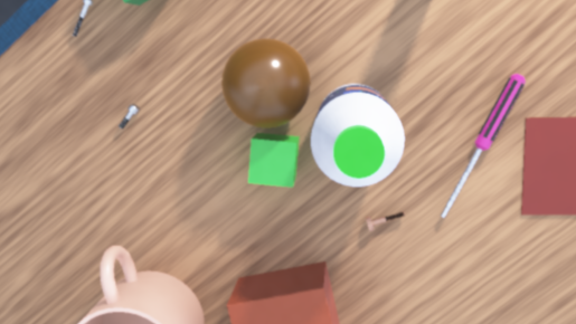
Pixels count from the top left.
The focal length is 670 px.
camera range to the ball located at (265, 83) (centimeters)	47.0
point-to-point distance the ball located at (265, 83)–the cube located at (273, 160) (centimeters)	6.9
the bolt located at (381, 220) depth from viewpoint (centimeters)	54.1
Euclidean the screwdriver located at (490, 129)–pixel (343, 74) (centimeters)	12.1
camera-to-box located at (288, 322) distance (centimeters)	50.6
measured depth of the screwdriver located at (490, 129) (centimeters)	51.6
